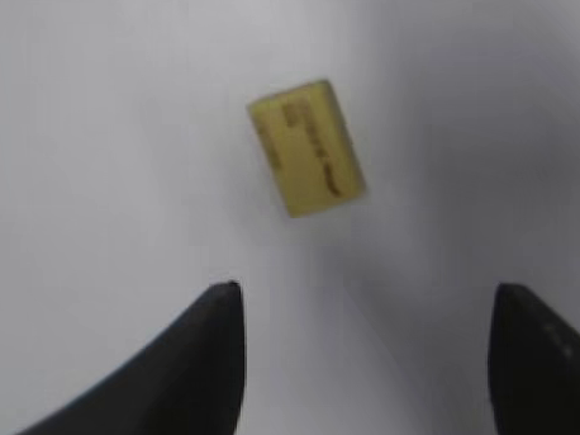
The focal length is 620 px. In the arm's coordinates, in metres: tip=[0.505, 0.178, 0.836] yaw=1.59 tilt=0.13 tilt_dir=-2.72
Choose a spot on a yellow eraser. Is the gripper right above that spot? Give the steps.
Yellow eraser: pixel (298, 122)
Going straight down, the gripper lands at: (370, 220)
Gap right in the image: about -0.019 m
Gap up in the image: about 0.030 m
Image right, in the arm's axes = (cos(yaw), sin(yaw)) = (cos(1.59), sin(1.59)) = (-0.019, 1.000)
Image up, in the arm's axes = (-sin(yaw), cos(yaw)) = (-1.000, -0.019)
Move = gap right * image right + gap up * image up = -0.019 * (-0.019, 1.000) + 0.030 * (-1.000, -0.019) = (-0.030, -0.020) m
Goal = tip + move = (0.505, 0.178) + (-0.030, -0.020) = (0.475, 0.158) m
Distance to move = sqrt((-0.030)^2 + (-0.020)^2) = 0.036 m
Lined up (within 0.02 m)? 0.036 >= 0.02, so no
